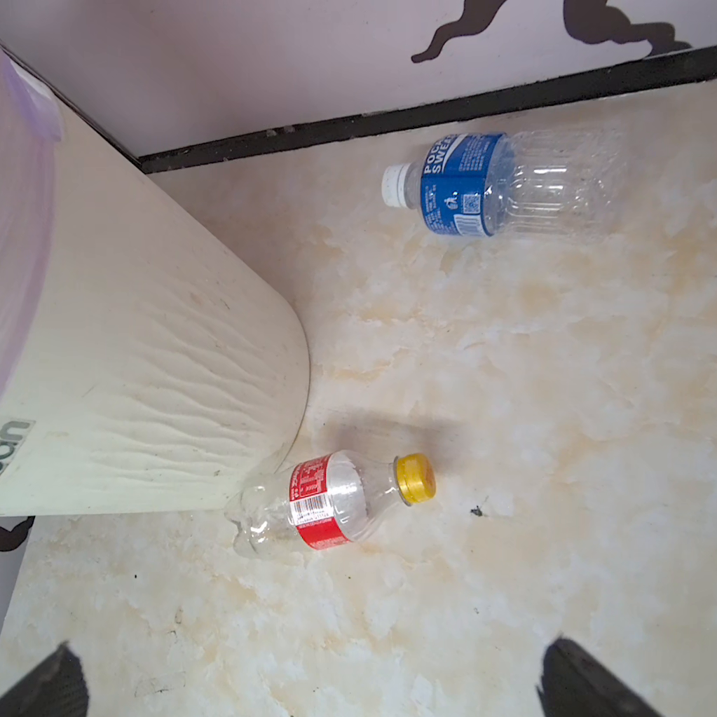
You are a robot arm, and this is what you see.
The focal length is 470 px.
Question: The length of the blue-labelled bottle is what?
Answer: 6.5 inches

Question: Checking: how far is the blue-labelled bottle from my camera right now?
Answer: 14.1 inches

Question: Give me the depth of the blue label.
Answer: 12.6 inches

